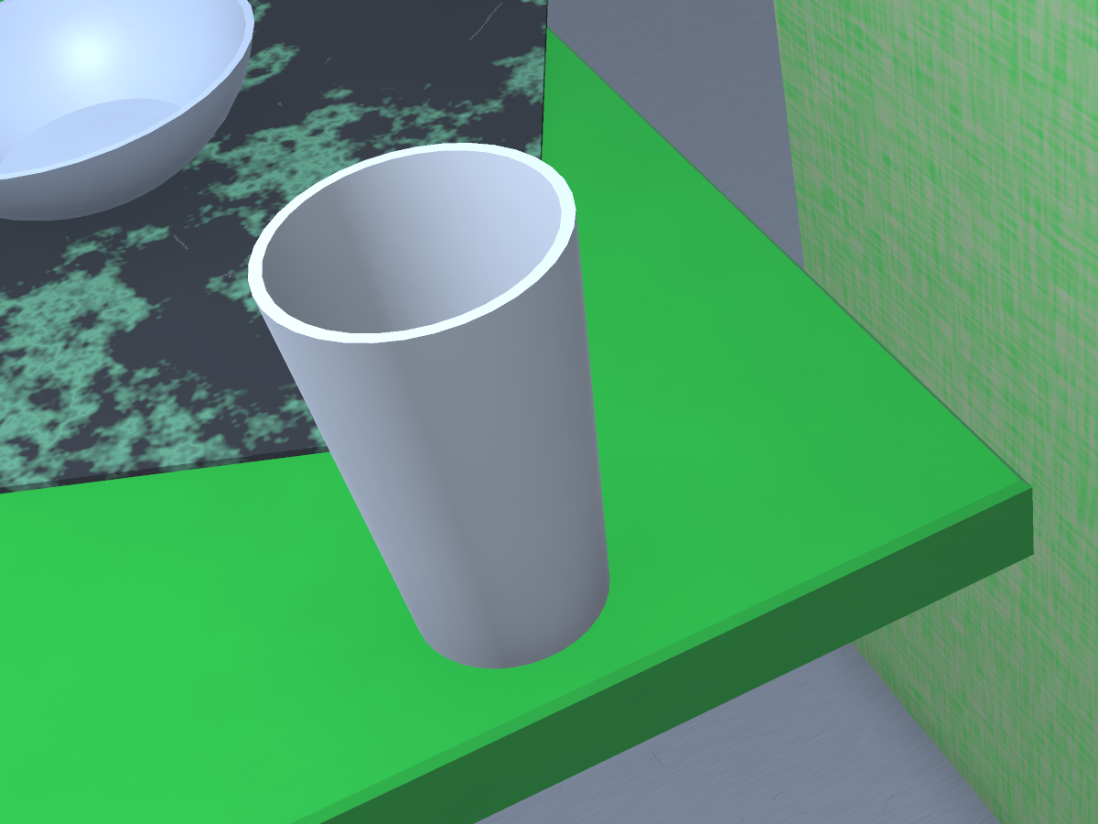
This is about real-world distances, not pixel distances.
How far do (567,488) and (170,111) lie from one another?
12.39 inches

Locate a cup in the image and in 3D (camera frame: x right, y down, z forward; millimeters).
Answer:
(457, 395), at (-19, -3, 370)

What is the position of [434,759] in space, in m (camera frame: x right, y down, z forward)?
(-0.026, 0.079, 0.419)

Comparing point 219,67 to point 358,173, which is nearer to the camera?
point 358,173

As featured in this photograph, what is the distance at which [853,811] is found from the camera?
139.4cm

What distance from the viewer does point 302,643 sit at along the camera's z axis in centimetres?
45.4

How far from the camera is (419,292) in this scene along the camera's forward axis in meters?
0.43

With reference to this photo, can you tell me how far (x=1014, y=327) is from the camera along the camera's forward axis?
102.1 cm

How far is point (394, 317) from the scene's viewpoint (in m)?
0.43

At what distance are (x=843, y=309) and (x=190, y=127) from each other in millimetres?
220

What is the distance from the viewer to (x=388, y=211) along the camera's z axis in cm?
41.5

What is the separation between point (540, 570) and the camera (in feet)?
1.36

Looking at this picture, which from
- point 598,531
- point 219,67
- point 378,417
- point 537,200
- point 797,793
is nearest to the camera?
point 378,417

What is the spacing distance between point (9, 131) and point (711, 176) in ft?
4.84

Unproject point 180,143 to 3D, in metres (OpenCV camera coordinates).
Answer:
(-0.119, -0.087, 0.591)

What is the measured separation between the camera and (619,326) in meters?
0.53

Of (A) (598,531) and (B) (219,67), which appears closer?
(A) (598,531)

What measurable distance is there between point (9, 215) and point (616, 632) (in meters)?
0.28
